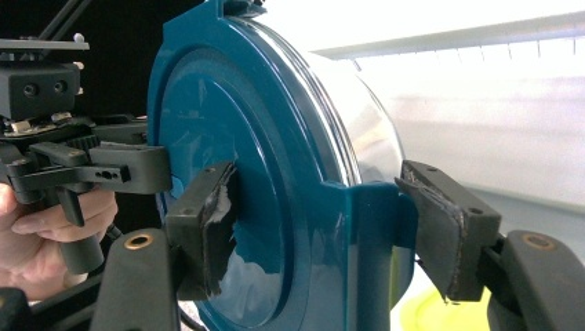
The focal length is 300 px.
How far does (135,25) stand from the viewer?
39.79 inches

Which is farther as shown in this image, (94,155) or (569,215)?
(569,215)

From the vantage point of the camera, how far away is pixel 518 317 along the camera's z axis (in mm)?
60

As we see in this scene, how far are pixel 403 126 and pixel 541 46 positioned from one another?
15.7 cm

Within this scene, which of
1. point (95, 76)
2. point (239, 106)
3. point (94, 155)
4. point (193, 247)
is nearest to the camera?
point (193, 247)

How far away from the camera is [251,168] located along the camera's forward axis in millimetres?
90

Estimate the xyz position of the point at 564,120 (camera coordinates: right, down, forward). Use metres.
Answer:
(0.243, -0.040, 0.266)

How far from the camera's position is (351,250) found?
70mm

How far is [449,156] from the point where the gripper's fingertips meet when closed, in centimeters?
25.9

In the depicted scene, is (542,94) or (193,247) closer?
(193,247)

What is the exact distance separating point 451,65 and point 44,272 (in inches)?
18.36

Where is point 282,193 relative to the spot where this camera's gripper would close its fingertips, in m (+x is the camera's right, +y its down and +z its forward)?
(-0.012, 0.001, -0.030)

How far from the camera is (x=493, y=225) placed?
67 mm

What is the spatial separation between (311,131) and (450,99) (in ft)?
1.103

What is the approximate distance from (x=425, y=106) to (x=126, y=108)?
1.100m

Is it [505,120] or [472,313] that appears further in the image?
[505,120]

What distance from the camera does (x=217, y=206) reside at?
7.7cm

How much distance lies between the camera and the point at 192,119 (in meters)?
0.126

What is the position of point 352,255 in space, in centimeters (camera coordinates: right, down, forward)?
(1.4, 2.1, 7.0)

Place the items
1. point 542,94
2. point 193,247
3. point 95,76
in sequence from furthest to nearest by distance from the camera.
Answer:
1. point 95,76
2. point 542,94
3. point 193,247

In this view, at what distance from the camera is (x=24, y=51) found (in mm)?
188

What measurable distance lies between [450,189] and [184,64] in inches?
4.42

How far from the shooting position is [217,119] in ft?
0.338

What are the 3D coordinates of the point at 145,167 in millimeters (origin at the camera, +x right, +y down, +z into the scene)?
(-74, 1, 152)

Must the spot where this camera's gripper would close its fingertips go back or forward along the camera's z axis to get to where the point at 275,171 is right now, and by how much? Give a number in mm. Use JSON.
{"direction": "back", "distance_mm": 30}

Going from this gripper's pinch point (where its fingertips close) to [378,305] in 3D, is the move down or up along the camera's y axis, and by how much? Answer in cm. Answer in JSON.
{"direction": "down", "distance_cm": 2.8}

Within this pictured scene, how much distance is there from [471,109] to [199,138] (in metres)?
0.315
